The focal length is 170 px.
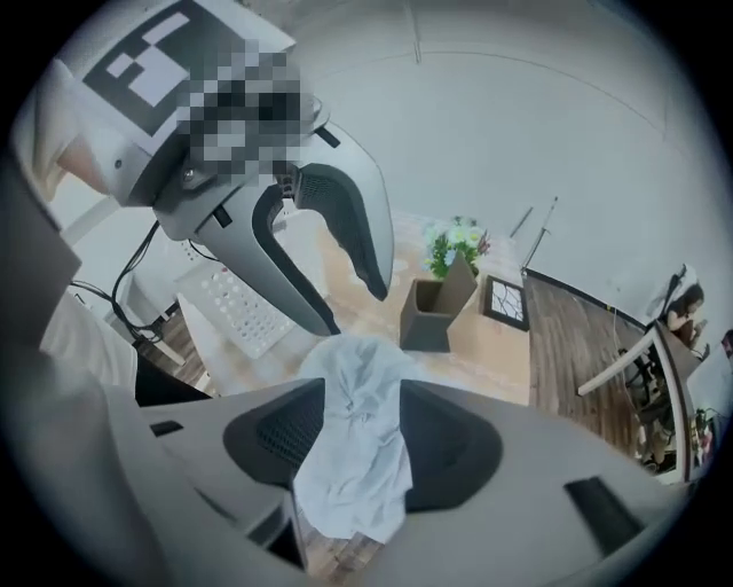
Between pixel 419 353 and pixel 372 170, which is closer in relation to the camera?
pixel 372 170

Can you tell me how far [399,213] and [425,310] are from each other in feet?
2.077

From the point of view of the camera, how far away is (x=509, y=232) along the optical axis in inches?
53.16

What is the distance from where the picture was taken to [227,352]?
300 millimetres

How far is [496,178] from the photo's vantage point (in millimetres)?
1137

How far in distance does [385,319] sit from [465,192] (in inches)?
67.33

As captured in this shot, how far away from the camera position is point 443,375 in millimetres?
252

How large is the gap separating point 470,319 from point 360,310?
0.770ft

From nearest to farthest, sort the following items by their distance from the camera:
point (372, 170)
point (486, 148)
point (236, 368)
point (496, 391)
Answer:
1. point (372, 170)
2. point (496, 391)
3. point (236, 368)
4. point (486, 148)

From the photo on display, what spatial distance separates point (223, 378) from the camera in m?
0.260

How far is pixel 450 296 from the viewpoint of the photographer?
23.7 centimetres

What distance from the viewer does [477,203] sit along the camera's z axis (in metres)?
1.376

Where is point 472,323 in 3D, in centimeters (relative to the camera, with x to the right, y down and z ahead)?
(22.6, 6.6, 32.0)

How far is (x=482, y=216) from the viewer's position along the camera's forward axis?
1417mm

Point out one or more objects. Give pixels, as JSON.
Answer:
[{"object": "cloth", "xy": [357, 453]}]

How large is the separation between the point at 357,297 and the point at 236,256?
30.2cm

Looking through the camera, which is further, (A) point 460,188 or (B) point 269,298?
(A) point 460,188

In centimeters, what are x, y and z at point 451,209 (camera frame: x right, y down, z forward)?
(89.9, -83.9, 154.7)
